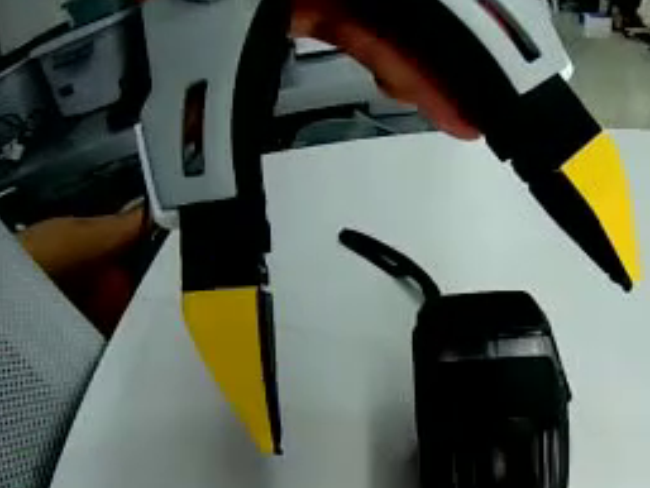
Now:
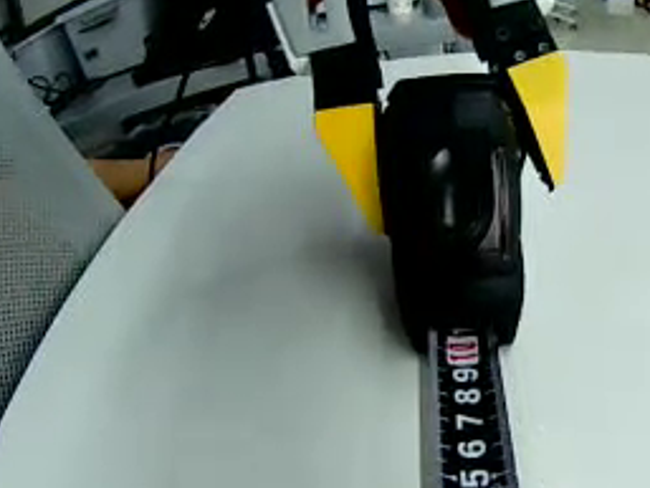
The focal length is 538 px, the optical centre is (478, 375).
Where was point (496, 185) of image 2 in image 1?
[544, 460]
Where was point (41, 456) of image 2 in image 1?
out of view
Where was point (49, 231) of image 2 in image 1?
[24, 375]
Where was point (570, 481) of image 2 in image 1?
out of view
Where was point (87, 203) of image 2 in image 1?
[62, 335]
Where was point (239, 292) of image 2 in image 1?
out of view
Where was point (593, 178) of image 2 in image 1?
[613, 331]
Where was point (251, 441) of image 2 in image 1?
out of view
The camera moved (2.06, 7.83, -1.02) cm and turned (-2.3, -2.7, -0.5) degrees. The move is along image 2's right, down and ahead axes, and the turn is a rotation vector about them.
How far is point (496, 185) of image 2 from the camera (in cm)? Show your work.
In image 1: (544, 460)
Lens distortion: too large to triangulate
Depth: about 16.1 cm
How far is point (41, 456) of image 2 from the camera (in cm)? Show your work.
In image 1: out of view, so can't triangulate
Depth: about 16.1 cm
